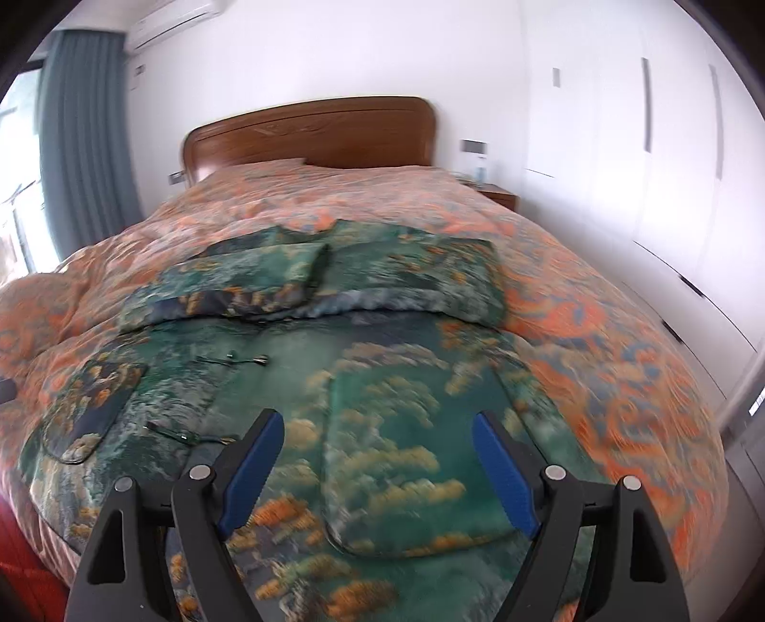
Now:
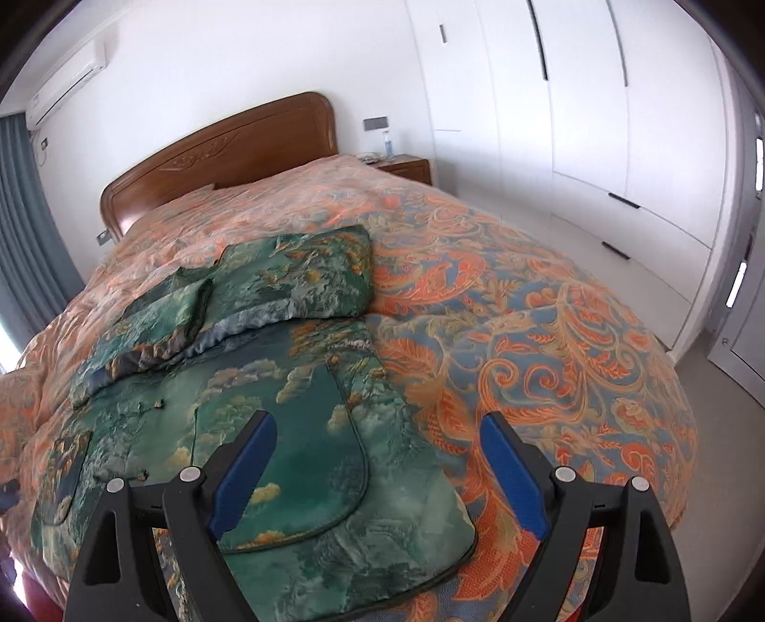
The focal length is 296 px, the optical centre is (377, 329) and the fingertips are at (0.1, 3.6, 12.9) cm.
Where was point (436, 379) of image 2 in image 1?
[576, 405]
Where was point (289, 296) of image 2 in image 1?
[436, 289]
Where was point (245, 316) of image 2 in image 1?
[385, 294]
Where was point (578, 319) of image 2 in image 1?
[674, 381]
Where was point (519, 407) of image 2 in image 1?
[637, 442]
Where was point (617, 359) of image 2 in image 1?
[695, 420]
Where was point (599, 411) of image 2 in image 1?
[680, 458]
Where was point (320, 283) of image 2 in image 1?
[467, 285]
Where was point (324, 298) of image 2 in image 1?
[472, 302]
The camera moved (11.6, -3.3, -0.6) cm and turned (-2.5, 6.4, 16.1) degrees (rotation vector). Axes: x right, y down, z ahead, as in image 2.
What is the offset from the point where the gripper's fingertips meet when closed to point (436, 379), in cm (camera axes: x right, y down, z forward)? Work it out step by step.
Same point in image 1: (576, 405)
Lens distortion: too large to triangulate
Depth by eye: about 25.2 cm
Right of the camera = (x - centre x) * depth / focal length = (436 - 377) * 25.2 / 296 = 5.0 cm
Down from the camera = (y - centre y) * depth / focal length = (379 - 329) * 25.2 / 296 = 4.3 cm
From the fingertips = (right, down, depth) - fingertips = (5.0, 4.3, 25.2) - (0.1, 3.6, 12.9) = (4.9, 0.7, 12.3) cm
Would closing now pinch that exact spot? no
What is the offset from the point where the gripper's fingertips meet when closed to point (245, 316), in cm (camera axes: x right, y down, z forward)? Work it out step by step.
Same point in image 1: (385, 294)
Lens distortion: too large to triangulate
Depth by eye: about 32.7 cm
Right of the camera: about -15.7 cm
Down from the camera: about -1.5 cm
From the fingertips = (right, down, depth) - fingertips = (-15.7, -1.5, 32.7) - (0.1, 3.6, 12.9) = (-15.8, -5.1, 19.8) cm
Would closing now pinch that exact spot? no
